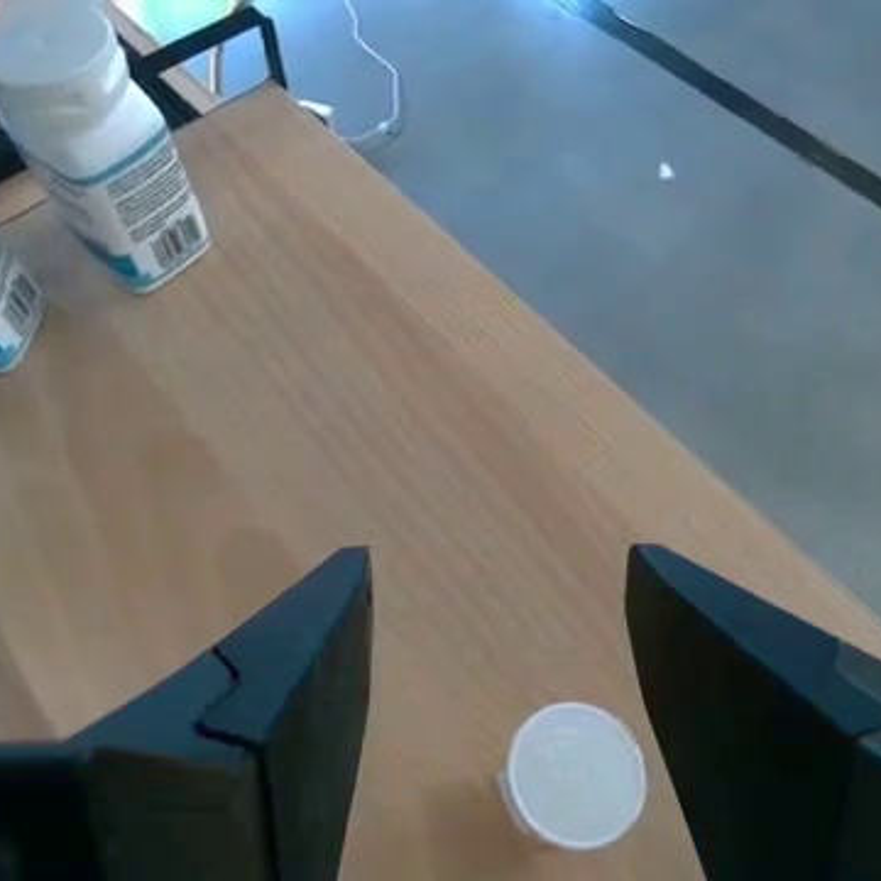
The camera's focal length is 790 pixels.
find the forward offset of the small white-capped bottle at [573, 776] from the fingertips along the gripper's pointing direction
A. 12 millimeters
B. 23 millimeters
B. 23 millimeters
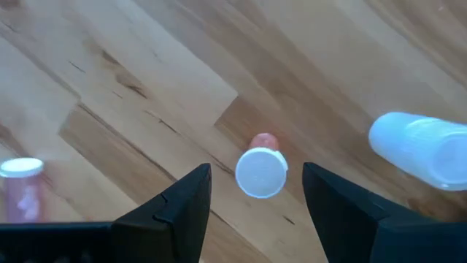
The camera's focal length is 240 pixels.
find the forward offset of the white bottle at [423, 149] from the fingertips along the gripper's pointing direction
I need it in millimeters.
8 millimeters
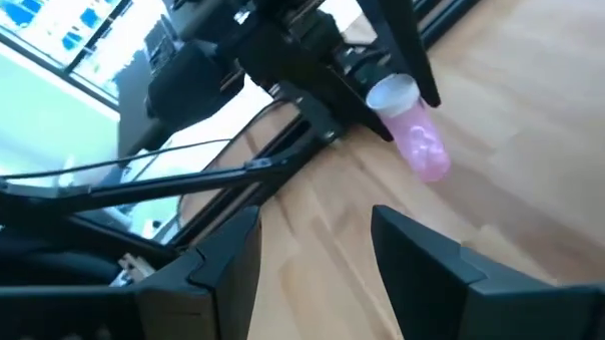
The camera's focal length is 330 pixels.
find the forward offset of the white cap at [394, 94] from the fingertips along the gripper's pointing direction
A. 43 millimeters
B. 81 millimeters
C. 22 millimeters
B. 81 millimeters
